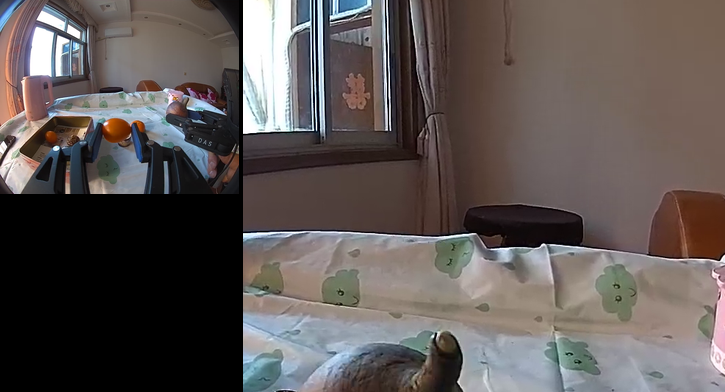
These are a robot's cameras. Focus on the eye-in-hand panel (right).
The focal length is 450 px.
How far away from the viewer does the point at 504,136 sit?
266 cm
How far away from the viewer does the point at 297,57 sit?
184 cm
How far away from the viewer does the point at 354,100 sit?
222 cm
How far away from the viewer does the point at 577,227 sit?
214 cm
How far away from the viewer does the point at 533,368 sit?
33 cm
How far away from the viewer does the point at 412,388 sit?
9 cm
